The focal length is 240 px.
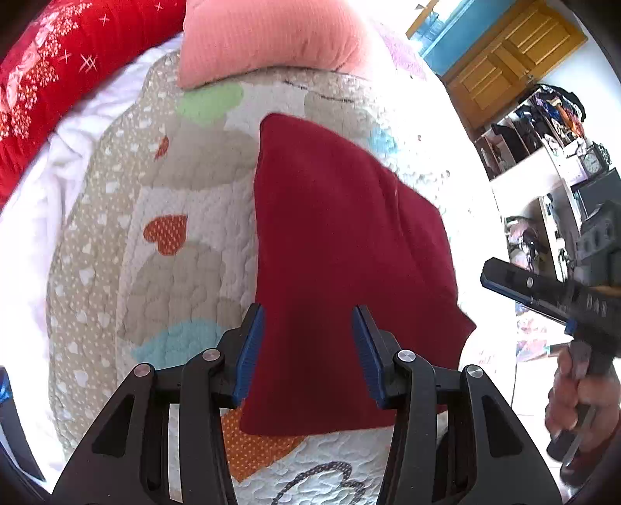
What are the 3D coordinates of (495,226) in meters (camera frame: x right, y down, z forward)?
(0.390, -0.057, 0.380)

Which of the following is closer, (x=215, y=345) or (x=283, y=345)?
(x=283, y=345)

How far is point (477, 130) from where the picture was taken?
70.90 inches

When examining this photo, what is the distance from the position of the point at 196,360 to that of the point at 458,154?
546 mm

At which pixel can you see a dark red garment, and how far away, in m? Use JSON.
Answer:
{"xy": [342, 248], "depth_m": 0.165}

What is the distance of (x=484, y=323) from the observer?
0.982 ft

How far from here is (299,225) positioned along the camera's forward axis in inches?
6.34

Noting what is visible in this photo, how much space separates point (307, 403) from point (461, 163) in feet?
1.63

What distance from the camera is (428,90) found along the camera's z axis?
491mm

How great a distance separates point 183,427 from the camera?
44 millimetres

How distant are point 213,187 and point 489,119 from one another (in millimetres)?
2797

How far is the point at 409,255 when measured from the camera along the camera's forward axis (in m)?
0.19

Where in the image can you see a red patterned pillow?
(59, 78)

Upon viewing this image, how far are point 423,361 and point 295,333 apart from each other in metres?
0.08

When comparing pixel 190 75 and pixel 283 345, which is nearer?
pixel 283 345

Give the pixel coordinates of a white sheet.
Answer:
(31, 201)

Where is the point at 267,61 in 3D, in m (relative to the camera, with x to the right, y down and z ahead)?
(-0.058, -0.284, 0.263)

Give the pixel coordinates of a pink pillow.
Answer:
[267, 39]

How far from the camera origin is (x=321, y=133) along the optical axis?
0.633 feet

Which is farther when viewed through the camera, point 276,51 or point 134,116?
point 276,51

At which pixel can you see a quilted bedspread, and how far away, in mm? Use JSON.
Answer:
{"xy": [156, 234], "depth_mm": 193}

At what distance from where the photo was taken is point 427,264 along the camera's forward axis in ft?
0.64
